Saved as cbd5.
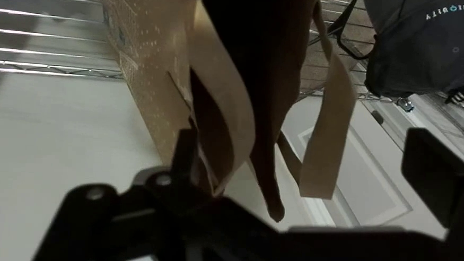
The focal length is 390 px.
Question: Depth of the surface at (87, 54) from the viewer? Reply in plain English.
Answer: About 67.1 centimetres.

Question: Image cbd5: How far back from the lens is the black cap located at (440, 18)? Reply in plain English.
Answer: The camera is 53.7 centimetres from the black cap located at (440, 18).

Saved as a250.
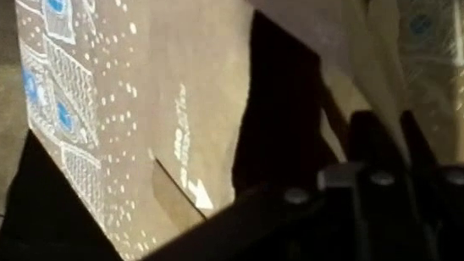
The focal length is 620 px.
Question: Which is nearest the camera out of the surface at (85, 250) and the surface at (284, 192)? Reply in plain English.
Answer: the surface at (284, 192)

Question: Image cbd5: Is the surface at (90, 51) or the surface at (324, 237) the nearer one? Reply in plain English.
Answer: Pretty sure it's the surface at (324, 237).

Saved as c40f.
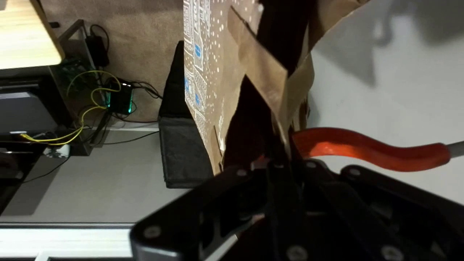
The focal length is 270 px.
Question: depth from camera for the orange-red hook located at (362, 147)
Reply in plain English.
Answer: The depth is 19.6 centimetres.

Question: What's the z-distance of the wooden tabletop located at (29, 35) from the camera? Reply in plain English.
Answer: I'd say 50.2 centimetres.

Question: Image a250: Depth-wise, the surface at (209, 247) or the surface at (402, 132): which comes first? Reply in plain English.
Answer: The surface at (209, 247), I think.

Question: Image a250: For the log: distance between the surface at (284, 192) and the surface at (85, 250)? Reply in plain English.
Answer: Estimated: 142.4 centimetres.

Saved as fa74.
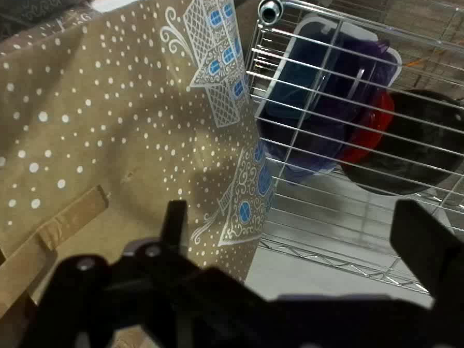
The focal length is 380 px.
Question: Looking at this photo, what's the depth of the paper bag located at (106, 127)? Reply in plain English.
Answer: Depth: 24.3 centimetres.

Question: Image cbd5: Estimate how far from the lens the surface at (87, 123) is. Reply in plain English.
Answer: 56.6 centimetres, roughly.

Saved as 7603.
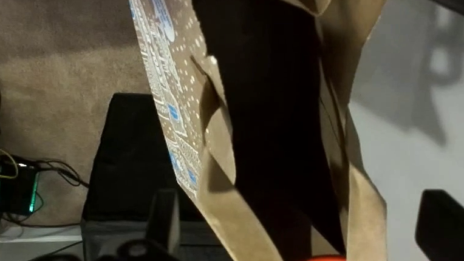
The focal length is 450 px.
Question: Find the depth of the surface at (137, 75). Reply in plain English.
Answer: It's roughly 170.7 centimetres from the lens.

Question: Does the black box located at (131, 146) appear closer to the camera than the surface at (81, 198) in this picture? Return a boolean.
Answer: true

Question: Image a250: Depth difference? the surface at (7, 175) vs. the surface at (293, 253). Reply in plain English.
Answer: Depth difference is 182.1 centimetres.

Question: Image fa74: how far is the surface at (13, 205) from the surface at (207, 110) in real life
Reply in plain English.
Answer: 19.5 centimetres

